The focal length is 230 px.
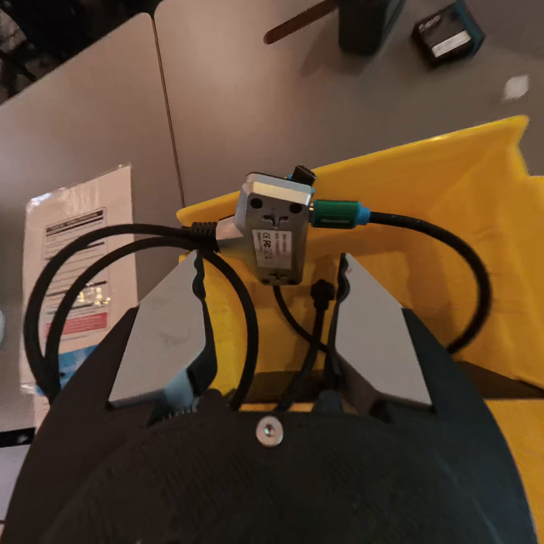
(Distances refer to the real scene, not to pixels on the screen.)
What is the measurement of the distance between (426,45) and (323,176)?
0.221 m

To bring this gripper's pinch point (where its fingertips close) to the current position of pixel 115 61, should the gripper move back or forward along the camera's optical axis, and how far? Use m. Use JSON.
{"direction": "forward", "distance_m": 0.214}

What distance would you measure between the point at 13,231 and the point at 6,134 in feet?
0.657

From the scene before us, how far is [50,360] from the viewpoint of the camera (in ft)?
0.520

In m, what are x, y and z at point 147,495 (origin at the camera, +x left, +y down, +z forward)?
(0.022, 0.040, 0.041)

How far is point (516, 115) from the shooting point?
207 millimetres

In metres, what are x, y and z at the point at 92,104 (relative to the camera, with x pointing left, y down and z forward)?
(0.291, -0.271, 0.369)

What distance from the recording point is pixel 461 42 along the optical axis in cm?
21.7

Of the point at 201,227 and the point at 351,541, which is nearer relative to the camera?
the point at 351,541

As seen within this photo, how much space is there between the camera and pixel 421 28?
0.231 metres

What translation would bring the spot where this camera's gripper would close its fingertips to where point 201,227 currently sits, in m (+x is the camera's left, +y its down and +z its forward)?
(0.049, -0.016, 0.007)

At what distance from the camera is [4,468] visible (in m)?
0.325

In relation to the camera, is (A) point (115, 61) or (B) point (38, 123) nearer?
(A) point (115, 61)

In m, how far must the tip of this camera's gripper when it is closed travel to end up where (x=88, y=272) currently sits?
0.133

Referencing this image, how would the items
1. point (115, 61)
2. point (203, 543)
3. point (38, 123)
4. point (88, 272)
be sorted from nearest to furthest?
point (203, 543)
point (88, 272)
point (115, 61)
point (38, 123)

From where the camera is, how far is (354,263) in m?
0.116

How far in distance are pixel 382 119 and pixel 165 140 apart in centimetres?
27.7

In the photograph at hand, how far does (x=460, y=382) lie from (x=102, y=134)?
0.495m

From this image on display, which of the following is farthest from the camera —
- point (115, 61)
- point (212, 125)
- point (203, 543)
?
point (115, 61)

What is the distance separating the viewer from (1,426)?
0.335 m

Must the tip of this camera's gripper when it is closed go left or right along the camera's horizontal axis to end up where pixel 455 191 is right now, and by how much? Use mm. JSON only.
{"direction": "right", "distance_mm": 134}

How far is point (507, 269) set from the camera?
0.446 feet

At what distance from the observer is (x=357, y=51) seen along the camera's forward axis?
0.253m

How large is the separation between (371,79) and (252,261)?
0.250 m

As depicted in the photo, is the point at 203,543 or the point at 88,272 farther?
the point at 88,272

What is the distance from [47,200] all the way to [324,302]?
1.525 feet

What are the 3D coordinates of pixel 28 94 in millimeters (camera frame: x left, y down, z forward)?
(448, -326, 420)
